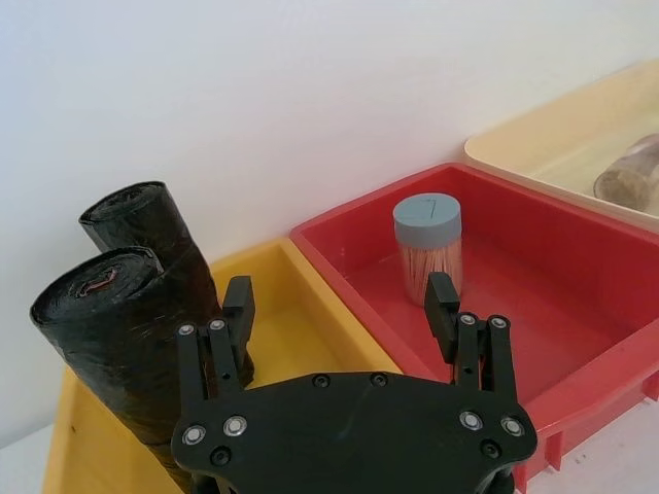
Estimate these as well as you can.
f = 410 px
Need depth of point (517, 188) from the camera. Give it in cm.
From where the picture was taken, point (517, 188) is about 34.3 cm away.
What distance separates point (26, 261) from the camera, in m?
From the viewpoint of this photo, point (26, 261) is 0.280 m away.
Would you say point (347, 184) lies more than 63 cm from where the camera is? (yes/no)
no
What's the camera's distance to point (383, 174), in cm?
The distance between the lens and point (383, 174) is 39.7 cm.
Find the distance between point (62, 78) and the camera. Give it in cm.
Point (62, 78) is at a depth of 24.8 cm.
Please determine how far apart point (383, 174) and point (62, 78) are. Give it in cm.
Taking depth into account, point (383, 174) and point (62, 78) are 26.6 cm apart.
